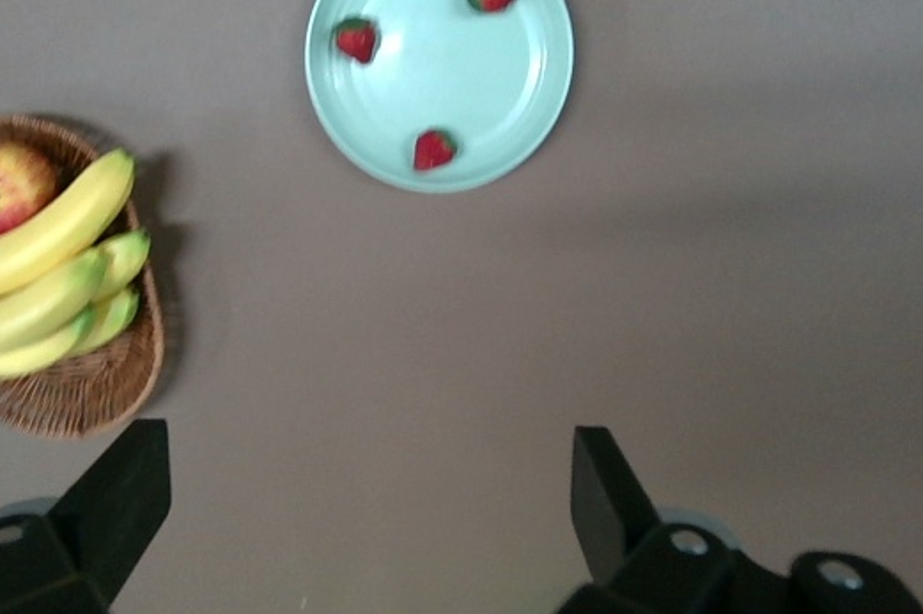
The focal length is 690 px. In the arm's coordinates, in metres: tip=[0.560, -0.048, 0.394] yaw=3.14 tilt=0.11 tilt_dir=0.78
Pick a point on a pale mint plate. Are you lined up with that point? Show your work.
Pale mint plate: pixel (477, 75)
Where the gripper would land: (439, 202)
Offset right in the image ≈ 0.031 m
Offset up in the image ≈ 0.100 m
Image right, in the arm's axes = (cos(yaw), sin(yaw)) = (cos(3.14), sin(3.14)) = (-1.000, 0.002)
Image up, in the arm's axes = (-sin(yaw), cos(yaw)) = (-0.002, -1.000)
Move = offset right × image right + offset up × image up = 0.031 × (-1.000, 0.002) + 0.100 × (-0.002, -1.000) = (-0.031, -0.100) m
Goal = tip + move = (0.560, -0.048) + (-0.031, -0.100) = (0.529, -0.148) m
Length of the move = √((-0.031)² + (-0.100)²) = 0.105 m
Lined up (within 0.02 m)? 0.105 ≥ 0.02, so no
